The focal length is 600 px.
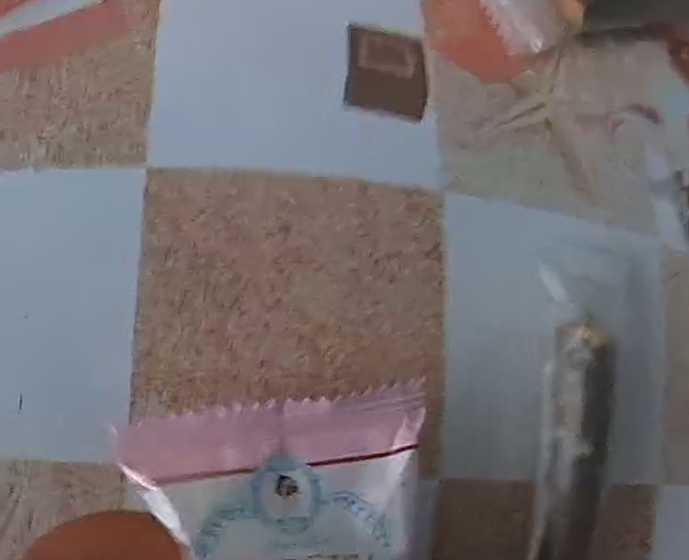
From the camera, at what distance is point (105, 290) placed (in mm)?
112

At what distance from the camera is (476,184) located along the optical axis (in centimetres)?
13.5

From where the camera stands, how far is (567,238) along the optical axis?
13.7cm

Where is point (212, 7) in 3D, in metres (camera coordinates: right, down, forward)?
(-0.027, -0.068, 0.133)

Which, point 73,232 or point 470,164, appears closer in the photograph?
point 73,232

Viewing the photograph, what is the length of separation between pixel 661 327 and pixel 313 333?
0.297ft

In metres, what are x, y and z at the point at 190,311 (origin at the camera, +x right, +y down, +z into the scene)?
(-0.030, 0.006, 0.115)

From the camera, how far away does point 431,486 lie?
117 millimetres

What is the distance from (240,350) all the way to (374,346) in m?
0.027

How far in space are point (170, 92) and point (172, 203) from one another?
0.027 m

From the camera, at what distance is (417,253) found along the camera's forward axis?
127mm

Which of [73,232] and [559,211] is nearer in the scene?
[73,232]

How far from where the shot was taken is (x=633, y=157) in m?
0.149

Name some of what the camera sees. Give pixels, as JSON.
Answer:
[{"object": "clear-wrapped dark stick snack", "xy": [573, 456]}]

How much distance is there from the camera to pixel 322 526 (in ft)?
0.299

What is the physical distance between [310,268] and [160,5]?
0.075 m

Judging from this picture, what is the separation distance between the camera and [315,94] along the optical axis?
13.2 centimetres
